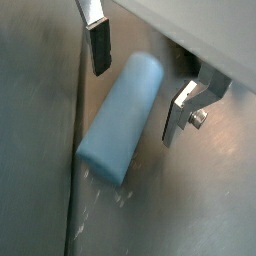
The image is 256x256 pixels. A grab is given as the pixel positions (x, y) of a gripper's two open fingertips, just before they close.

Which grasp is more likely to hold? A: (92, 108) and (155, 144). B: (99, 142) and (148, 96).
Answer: A

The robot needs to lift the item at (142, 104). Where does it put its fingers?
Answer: [[98, 103], [156, 134]]

